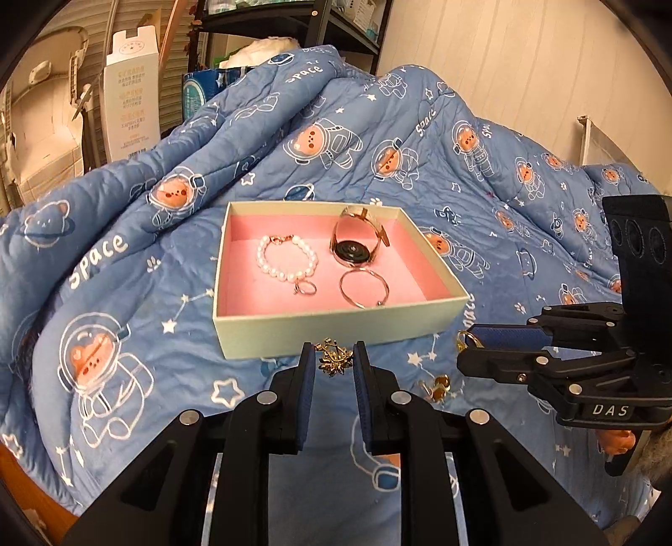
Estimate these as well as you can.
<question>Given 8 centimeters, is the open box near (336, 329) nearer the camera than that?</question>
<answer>Nope</answer>
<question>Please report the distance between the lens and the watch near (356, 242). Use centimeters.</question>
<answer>29.1 centimeters</answer>
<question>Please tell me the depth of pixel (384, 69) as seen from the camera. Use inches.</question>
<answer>39.6 inches</answer>
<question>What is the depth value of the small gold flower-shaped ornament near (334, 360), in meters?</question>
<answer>0.121 meters</answer>
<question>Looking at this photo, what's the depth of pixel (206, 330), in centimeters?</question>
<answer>18.1 centimeters</answer>
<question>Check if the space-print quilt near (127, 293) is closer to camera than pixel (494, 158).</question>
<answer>Yep</answer>
